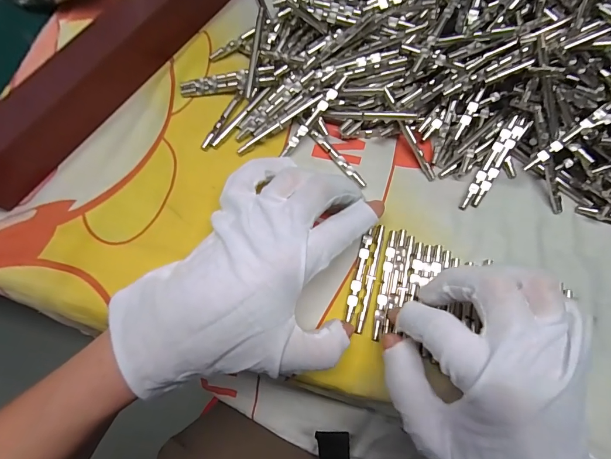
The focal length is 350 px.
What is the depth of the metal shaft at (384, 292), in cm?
21.4
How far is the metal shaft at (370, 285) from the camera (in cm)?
21.4
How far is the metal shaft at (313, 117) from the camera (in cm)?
23.2
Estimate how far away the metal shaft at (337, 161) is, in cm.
23.7
